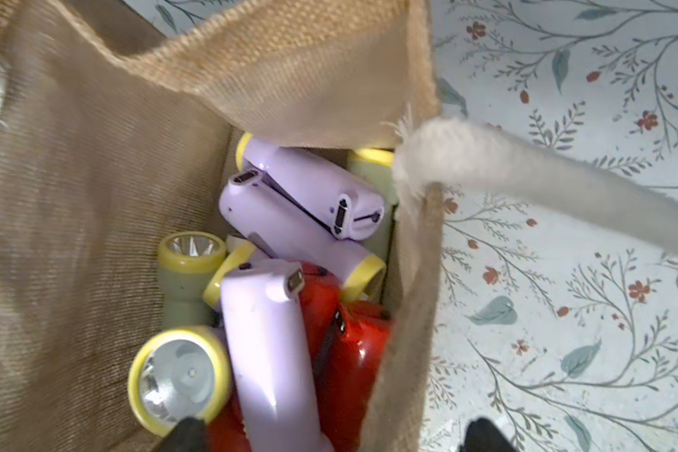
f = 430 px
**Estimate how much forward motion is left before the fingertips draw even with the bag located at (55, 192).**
around 11.5 cm

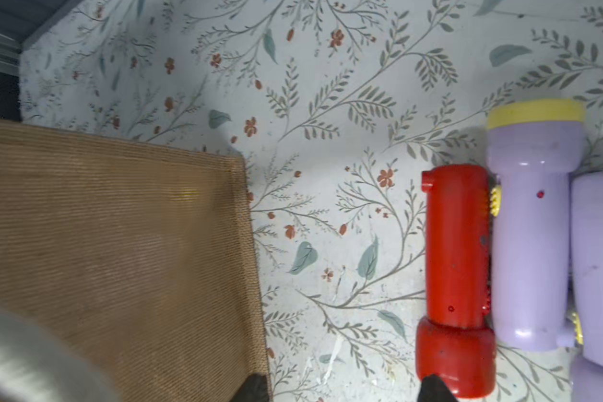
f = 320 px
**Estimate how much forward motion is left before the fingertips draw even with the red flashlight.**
around 6.7 cm

